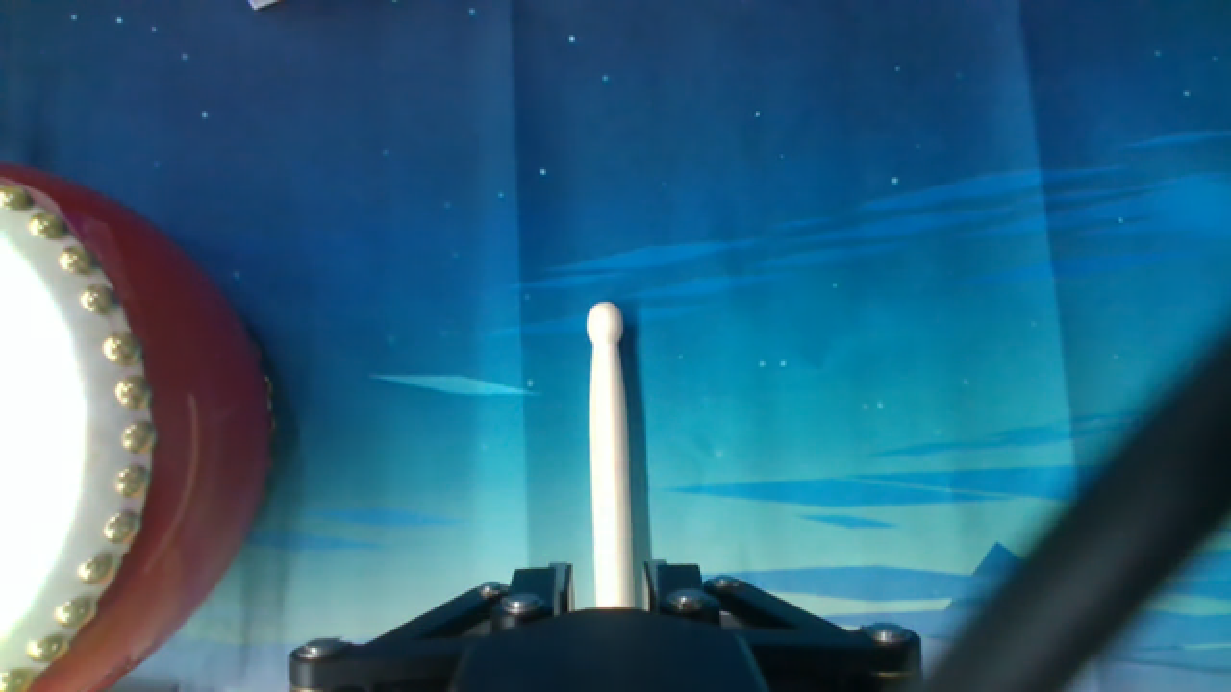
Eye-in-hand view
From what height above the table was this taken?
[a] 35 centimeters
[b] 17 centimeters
a
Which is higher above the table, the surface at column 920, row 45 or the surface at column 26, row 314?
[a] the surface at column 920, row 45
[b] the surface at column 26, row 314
b
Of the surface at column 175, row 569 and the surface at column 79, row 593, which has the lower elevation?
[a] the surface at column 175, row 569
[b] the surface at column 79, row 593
a
